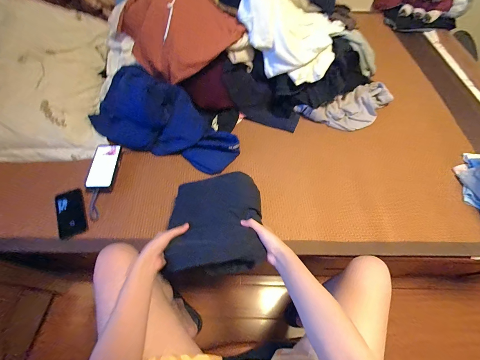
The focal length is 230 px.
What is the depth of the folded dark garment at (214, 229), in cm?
57.4
